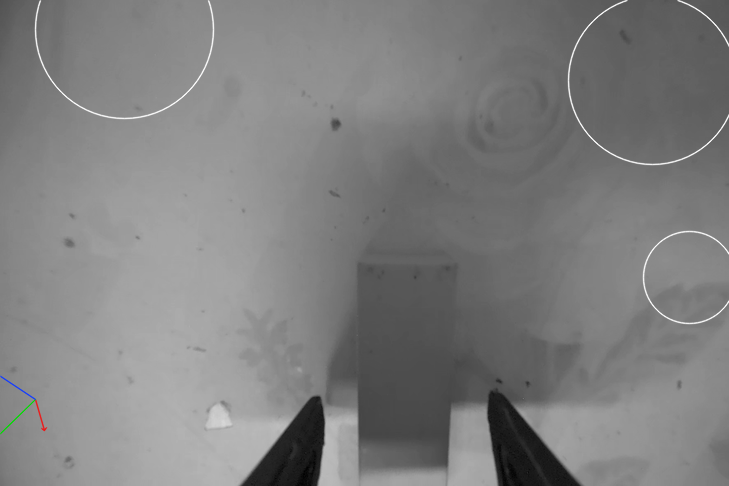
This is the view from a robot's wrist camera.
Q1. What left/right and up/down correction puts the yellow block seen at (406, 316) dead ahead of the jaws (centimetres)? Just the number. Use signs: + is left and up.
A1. [-0.2, 3.3]

